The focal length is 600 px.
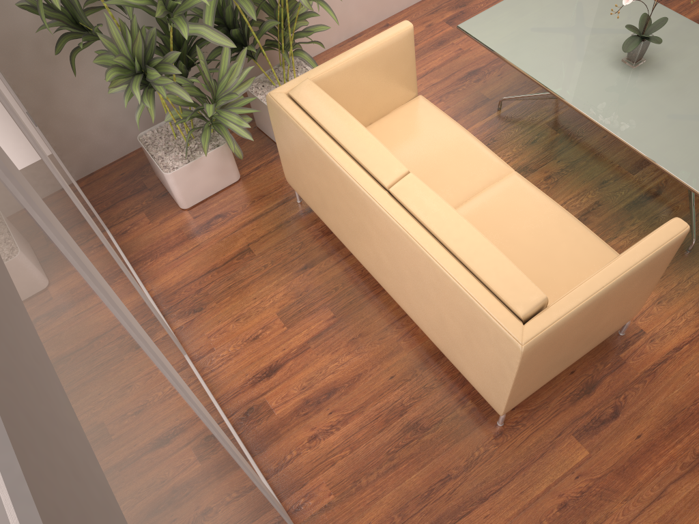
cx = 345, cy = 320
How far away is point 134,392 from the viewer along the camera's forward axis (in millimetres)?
656

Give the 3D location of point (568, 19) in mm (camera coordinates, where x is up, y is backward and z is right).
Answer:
(1671, -3342, 1243)

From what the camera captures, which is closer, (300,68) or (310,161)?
(310,161)

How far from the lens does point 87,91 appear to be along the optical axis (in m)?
3.52

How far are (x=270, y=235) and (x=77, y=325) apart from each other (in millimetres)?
2968

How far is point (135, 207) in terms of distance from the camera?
371cm

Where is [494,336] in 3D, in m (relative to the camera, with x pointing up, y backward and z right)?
(-0.06, -2.22, 0.55)

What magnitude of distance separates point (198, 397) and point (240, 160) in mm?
2381

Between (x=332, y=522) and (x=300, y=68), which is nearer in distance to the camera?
(x=332, y=522)

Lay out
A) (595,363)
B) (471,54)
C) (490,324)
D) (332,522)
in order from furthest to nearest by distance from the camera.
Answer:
(471,54) > (595,363) > (332,522) > (490,324)

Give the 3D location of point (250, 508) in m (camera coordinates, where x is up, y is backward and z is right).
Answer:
(-0.36, -1.15, -0.18)

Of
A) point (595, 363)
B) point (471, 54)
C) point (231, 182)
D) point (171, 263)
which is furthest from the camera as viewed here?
point (471, 54)

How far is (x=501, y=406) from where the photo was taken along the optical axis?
254cm

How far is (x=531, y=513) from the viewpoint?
2.57 m

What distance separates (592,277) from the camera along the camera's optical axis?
2.21 m

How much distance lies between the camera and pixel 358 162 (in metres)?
2.64

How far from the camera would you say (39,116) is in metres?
3.46

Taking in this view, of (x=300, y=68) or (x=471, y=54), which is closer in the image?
(x=300, y=68)

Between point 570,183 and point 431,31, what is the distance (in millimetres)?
1672

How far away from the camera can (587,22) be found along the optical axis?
331 centimetres

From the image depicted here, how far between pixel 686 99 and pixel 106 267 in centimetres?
285

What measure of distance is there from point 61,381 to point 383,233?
227 centimetres

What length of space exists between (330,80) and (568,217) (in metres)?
1.34
